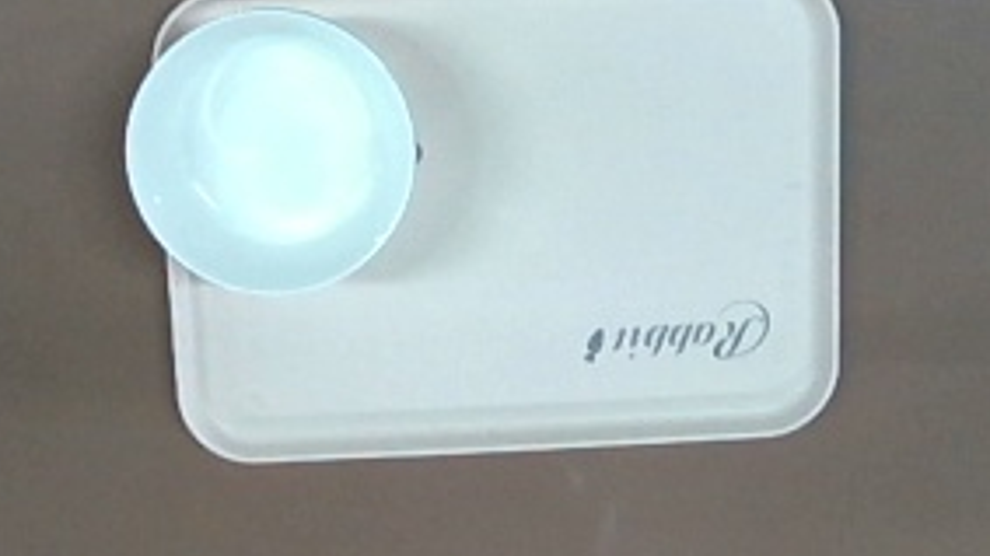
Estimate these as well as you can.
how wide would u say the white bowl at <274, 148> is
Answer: 4.7 in.
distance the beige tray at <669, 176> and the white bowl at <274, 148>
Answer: 7.1 in.
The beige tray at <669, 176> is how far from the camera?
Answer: 24.3 in.
